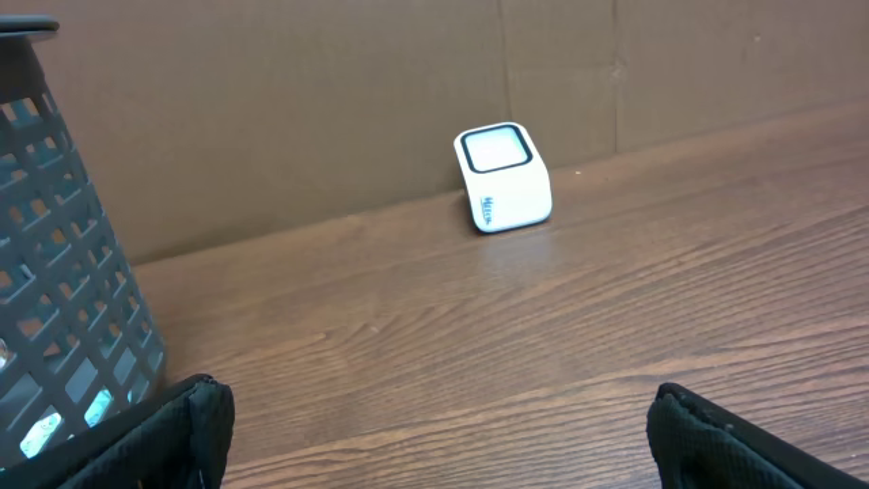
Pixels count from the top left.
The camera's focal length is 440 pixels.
How much further along its pointing direction must the tool tip go to reach the level of the grey basket at (83, 359)? No need to be exact.
=> 13 centimeters.
The grey basket at (83, 359) - right of the hand or not?
=> No.
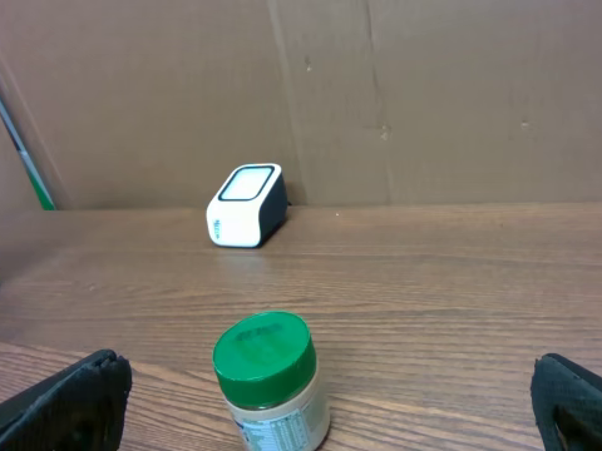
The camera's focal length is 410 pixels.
How much further along its pointing direction must the tool tip go to reach the level of the jar at (265, 358)? No need to be exact.
=> 12 centimeters.
The jar at (265, 358) - right of the hand or not?
=> No.
